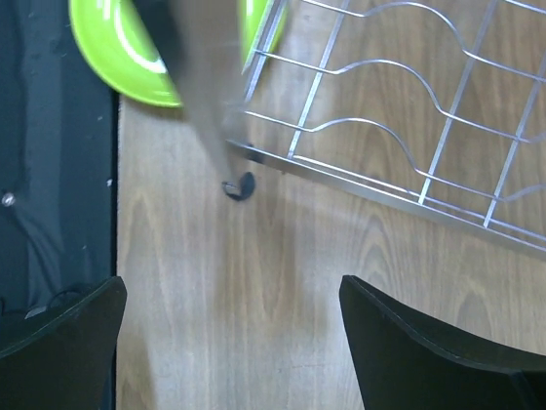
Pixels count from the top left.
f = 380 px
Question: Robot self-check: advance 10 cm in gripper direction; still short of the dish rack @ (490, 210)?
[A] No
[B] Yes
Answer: [A] No

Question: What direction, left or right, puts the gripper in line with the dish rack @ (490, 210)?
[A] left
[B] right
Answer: [B] right

